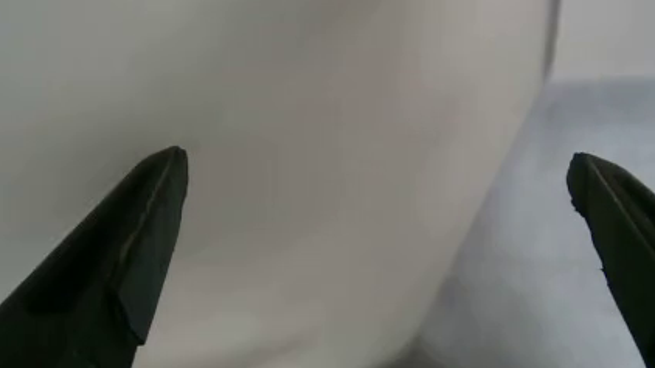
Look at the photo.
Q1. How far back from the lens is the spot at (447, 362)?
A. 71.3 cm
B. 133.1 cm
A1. A.

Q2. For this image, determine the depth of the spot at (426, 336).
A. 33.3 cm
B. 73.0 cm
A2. B.

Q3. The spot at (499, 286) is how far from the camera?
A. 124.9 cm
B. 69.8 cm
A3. B.

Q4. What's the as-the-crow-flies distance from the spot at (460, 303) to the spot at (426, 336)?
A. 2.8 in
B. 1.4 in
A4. A.

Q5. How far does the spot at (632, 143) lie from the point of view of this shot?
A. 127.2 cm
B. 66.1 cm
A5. B.

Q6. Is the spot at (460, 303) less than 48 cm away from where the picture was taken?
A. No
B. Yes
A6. A.

